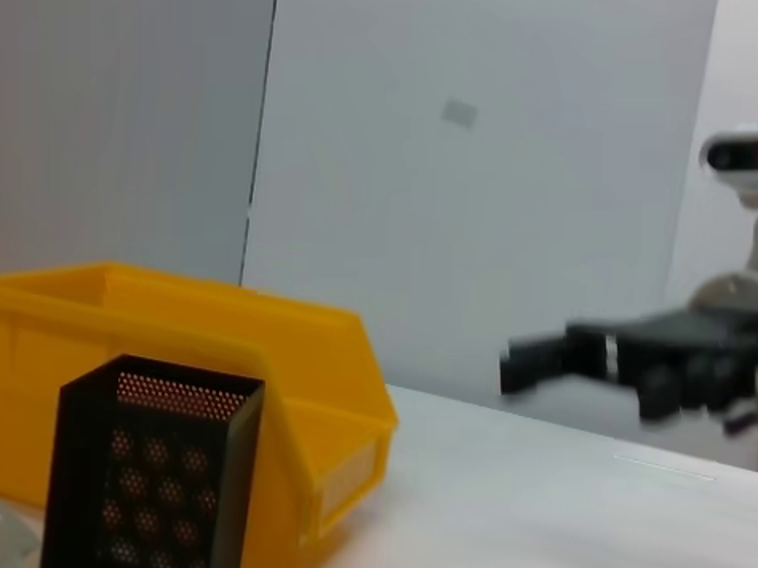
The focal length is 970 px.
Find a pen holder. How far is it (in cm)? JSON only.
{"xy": [144, 522], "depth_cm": 39.1}
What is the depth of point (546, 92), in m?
0.890
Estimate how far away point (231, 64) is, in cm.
90.6
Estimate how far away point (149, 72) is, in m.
0.785
